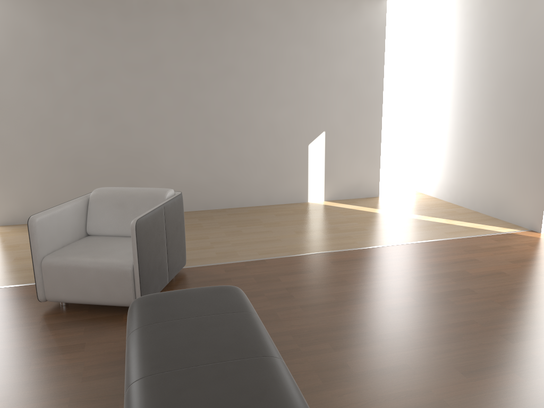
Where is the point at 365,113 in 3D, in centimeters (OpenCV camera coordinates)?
(125, -121, 627)

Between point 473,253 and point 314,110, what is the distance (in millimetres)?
2754

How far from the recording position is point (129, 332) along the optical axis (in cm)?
229

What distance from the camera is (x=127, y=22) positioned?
17.2 ft

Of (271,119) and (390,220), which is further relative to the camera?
(271,119)

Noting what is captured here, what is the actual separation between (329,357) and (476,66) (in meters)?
4.36

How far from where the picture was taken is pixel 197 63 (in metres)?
5.55

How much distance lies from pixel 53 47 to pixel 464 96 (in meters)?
4.79

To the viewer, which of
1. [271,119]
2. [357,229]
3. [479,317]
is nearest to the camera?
[479,317]

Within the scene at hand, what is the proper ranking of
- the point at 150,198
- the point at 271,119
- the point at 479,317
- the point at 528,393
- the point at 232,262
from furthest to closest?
the point at 271,119, the point at 232,262, the point at 150,198, the point at 479,317, the point at 528,393

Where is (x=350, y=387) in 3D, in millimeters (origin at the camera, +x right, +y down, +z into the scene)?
(391, 909, 2334)

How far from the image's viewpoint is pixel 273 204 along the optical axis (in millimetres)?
6188

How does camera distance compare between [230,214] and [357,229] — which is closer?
[357,229]

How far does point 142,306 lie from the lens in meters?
2.49

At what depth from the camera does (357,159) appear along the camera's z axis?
6383 millimetres

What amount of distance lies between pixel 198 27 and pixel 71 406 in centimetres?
442

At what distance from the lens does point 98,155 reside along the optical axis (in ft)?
17.9

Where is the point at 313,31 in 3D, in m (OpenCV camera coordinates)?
(0.51, -2.14, 5.83)

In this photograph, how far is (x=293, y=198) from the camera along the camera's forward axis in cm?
625

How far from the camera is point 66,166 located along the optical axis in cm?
539

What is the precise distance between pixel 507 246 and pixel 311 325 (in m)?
2.48

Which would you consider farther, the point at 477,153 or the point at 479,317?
the point at 477,153

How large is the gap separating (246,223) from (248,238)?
22.1 inches
